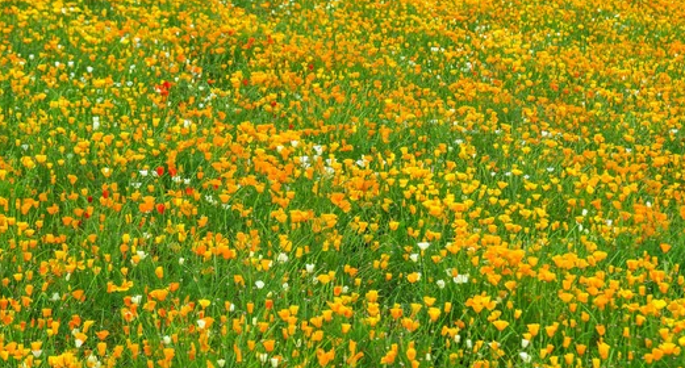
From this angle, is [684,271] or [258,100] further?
[258,100]

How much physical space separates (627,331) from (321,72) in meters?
4.59

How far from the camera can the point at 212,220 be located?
477 cm

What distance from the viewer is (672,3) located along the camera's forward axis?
43.0 feet

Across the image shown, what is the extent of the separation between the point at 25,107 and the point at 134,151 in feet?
3.52

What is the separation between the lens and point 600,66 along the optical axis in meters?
9.04

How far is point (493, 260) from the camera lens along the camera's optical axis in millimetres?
4112

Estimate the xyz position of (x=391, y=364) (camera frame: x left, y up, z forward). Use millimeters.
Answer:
(-219, -815, 3544)

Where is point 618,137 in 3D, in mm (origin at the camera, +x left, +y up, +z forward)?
(-2512, 425, 7144)

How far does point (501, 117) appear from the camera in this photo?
733 cm

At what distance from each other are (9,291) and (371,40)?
580 cm

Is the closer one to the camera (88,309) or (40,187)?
(88,309)

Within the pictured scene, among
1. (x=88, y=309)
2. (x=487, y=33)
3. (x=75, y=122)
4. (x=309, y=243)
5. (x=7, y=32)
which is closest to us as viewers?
(x=88, y=309)

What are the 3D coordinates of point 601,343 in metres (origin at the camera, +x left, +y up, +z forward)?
(-1.11, -0.68, 3.37)

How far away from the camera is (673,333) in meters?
3.60

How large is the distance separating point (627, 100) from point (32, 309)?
6.42 meters

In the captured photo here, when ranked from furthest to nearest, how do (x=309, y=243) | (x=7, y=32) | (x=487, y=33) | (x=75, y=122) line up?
(x=487, y=33) → (x=7, y=32) → (x=75, y=122) → (x=309, y=243)

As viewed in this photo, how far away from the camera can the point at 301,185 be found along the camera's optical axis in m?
5.18

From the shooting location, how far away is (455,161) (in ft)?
19.9

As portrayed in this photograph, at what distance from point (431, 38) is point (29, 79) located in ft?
15.8

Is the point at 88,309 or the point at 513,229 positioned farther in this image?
the point at 513,229

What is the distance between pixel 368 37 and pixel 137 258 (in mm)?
5741

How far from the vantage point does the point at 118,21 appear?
26.9 ft
